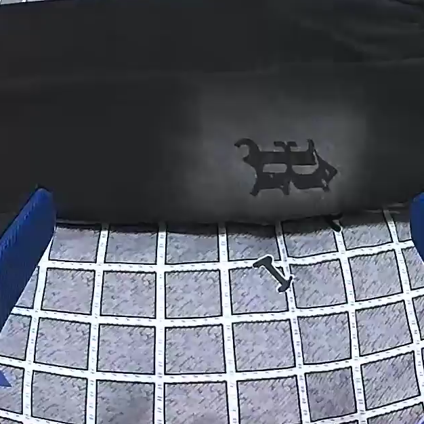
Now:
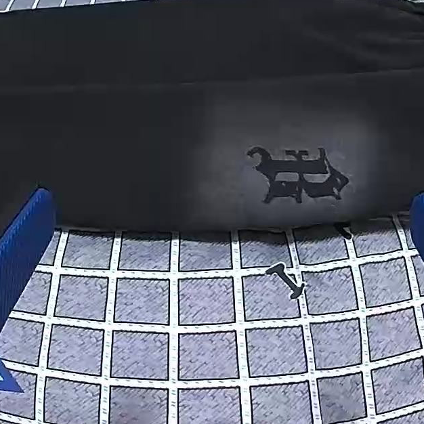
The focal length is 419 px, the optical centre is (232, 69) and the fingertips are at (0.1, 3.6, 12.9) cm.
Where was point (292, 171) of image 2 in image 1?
[280, 163]
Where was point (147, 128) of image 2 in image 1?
[135, 120]
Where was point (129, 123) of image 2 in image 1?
[117, 116]
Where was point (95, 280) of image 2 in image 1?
[81, 273]
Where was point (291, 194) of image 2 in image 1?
[279, 185]
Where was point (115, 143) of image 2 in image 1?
[103, 136]
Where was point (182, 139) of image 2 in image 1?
[170, 132]
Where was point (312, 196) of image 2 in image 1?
[300, 188]
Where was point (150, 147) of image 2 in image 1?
[137, 140]
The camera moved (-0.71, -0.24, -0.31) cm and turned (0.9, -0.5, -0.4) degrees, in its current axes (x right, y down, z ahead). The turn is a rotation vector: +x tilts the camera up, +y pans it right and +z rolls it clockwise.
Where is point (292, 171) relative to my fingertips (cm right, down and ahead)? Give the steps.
In image 1: (280, 163)
Lens distortion: small
With the camera's turn undone = (280, 163) rotated by (-0.9, 0.5, 0.4) degrees = (283, 170)
Disparity in x = 283 − 292 = -9 px, too small to triangulate
Depth by eye ≈ 29.8 cm
Right of the camera ≈ 4.3 cm
Down from the camera ≈ 7.5 cm
From the fingertips = (right, down, depth) − fingertips = (4.3, 7.5, 29.8) − (0.1, 3.6, 12.9) = (4.2, 3.9, 16.9) cm
Between the fingers? no
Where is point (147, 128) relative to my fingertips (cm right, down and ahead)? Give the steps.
In image 1: (135, 120)
Lens distortion: small
With the camera's turn undone = (135, 120) rotated by (-0.9, 0.5, 0.4) degrees = (138, 126)
Disparity in x = 138 − 147 = -9 px, too small to triangulate
Depth by eye ≈ 32.7 cm
Right of the camera ≈ -6.8 cm
Down from the camera ≈ 4.7 cm
From the fingertips = (right, down, depth) − fingertips = (-6.8, 4.7, 32.7) − (0.1, 3.6, 12.9) = (-6.9, 1.1, 19.8) cm
Between the fingers? no
